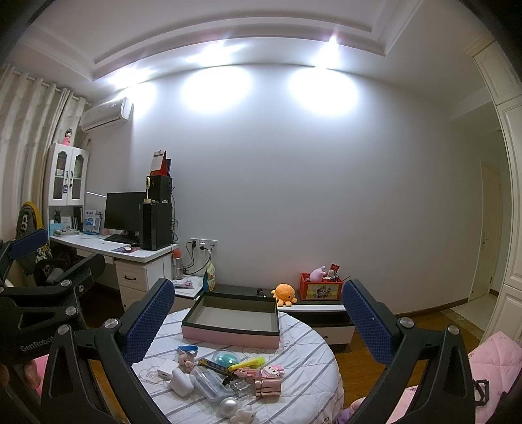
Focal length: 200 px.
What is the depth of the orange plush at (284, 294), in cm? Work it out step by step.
Real span ≈ 17.9 cm
Endpoints: (279, 284), (290, 306)
Span in the image = √((290 - 279)² + (306 - 284)²) = 25 px
Depth = focal length × real span / span in the image = 200 × 17.9 / 25 = 143.2 cm
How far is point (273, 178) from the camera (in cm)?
163.0
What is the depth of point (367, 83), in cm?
149.7
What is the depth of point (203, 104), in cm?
163.4
